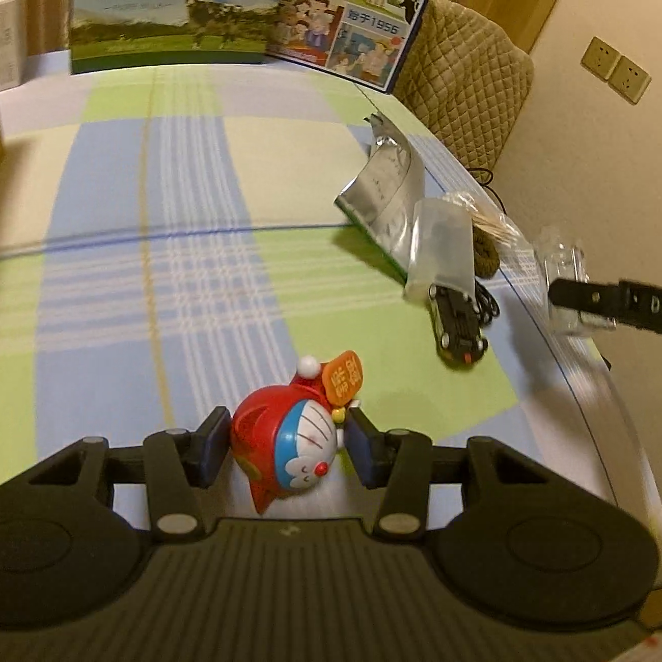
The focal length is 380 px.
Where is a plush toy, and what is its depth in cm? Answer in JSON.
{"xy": [283, 428], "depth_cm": 12.7}
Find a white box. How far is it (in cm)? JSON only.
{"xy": [11, 72], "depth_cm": 29.6}
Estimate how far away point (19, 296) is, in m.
0.186
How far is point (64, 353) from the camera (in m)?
0.177
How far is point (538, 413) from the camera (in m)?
0.230
